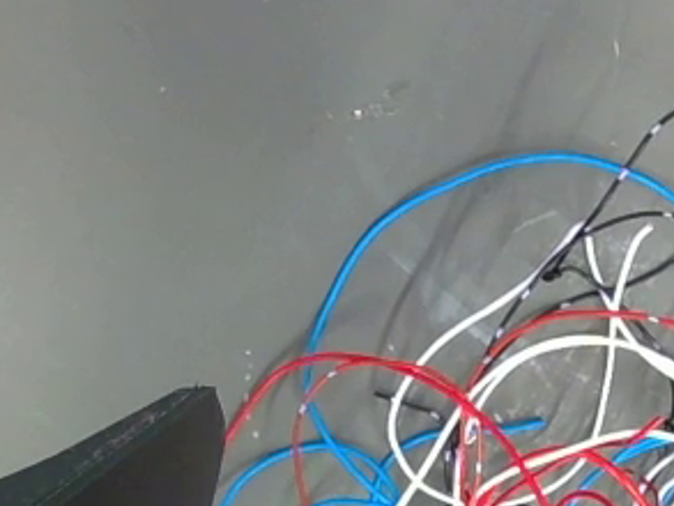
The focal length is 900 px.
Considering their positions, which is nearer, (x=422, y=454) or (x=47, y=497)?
(x=47, y=497)

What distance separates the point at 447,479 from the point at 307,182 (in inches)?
4.09

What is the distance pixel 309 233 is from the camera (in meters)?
0.266

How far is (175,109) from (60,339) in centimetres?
7.3

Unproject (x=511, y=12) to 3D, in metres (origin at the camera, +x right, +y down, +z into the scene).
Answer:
(0.051, -0.069, 0.258)

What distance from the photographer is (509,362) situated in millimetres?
275

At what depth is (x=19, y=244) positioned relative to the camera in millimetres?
261

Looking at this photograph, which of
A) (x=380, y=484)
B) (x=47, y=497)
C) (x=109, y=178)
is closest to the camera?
(x=47, y=497)

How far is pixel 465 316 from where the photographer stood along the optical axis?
275 mm

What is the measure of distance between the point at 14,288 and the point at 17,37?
0.068 metres

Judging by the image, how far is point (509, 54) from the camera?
0.260 meters

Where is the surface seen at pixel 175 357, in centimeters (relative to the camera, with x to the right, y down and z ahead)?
(-4.6, 3.1, 27.1)

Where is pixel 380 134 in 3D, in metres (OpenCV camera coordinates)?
(0.013, -0.034, 0.262)

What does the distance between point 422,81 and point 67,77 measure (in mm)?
96

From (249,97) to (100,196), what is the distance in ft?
0.162

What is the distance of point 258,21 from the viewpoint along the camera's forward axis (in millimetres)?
254

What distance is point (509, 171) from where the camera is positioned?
26.7 cm

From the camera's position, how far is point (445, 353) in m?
0.277

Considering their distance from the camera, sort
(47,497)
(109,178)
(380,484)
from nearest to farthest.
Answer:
(47,497)
(109,178)
(380,484)

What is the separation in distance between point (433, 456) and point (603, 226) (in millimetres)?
85

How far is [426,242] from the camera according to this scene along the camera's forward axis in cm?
26.9

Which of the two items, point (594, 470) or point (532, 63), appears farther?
point (594, 470)

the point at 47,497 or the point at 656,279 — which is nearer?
the point at 47,497
